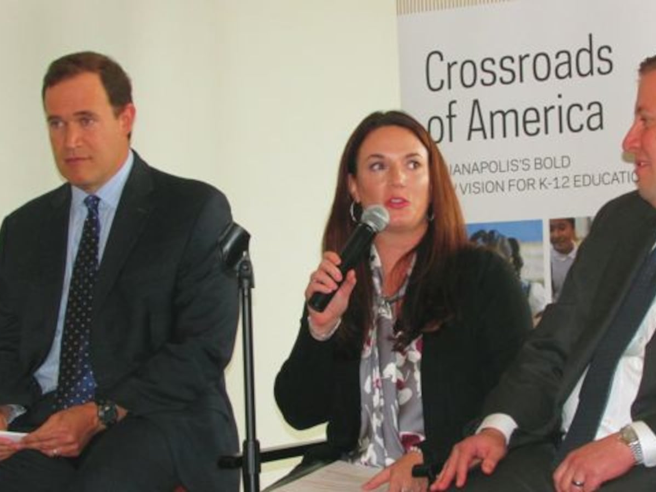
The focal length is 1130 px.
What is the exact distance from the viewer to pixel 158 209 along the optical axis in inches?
135

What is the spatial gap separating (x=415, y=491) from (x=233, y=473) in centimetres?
77

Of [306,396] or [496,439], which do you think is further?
[306,396]

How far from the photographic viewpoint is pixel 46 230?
3.59 meters

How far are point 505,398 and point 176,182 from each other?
1306mm

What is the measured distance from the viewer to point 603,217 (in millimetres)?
2988

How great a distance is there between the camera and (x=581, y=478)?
2.39 m

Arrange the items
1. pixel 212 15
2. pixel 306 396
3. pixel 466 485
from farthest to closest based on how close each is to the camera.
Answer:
pixel 212 15
pixel 306 396
pixel 466 485

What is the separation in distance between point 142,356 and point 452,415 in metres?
0.94

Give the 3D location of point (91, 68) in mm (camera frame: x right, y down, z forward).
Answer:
(-740, -556, 3575)

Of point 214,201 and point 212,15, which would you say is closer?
point 214,201

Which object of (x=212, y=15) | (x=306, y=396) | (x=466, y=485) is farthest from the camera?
(x=212, y=15)

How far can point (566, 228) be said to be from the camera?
3.53 metres

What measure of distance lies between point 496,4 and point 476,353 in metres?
1.27

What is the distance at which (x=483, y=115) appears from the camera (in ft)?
12.1

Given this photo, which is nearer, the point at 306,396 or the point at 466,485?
the point at 466,485

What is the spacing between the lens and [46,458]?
3237 mm

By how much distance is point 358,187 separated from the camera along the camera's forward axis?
3233 mm

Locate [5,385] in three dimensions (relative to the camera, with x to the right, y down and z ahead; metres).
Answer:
(-0.96, 0.42, 3.41)

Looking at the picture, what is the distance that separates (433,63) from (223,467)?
1668 millimetres

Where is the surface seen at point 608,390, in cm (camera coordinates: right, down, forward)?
(67, 35, 269)

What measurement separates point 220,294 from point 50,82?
0.91 metres

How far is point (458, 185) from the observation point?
3.73 metres
